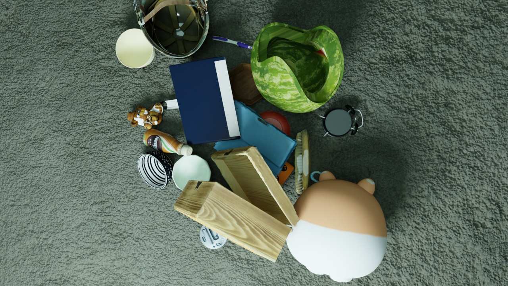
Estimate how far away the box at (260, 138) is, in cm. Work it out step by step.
Edge pixels: (215, 143), (280, 172)
Physical span across the line of sight ≈ 20.5 cm
Apparent span = √((280 - 215)² + (172 - 143)²) = 71 px
Focal length ≈ 360 px
Depth = focal length × physical span / apparent span = 360 × 20.5 / 71 = 103.9 cm
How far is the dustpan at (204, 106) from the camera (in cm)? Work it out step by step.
Edge pixels: (197, 60), (213, 142)
Physical span across the line of sight ≈ 24.7 cm
Apparent span = √((213 - 197)² + (142 - 60)²) = 84 px
Depth = focal length × physical span / apparent span = 360 × 24.7 / 84 = 105.9 cm
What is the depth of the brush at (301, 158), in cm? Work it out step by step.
Edge pixels: (301, 131), (301, 193)
Physical span across the line of sight ≈ 18.6 cm
Apparent span = 193 - 131 = 62 px
Depth = focal length × physical span / apparent span = 360 × 18.6 / 62 = 108.0 cm
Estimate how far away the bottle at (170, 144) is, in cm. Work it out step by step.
Edge pixels: (143, 134), (192, 152)
Physical span across the line of sight ≈ 15.8 cm
Apparent span = √((192 - 143)² + (152 - 134)²) = 52 px
Depth = focal length × physical span / apparent span = 360 × 15.8 / 52 = 109.4 cm
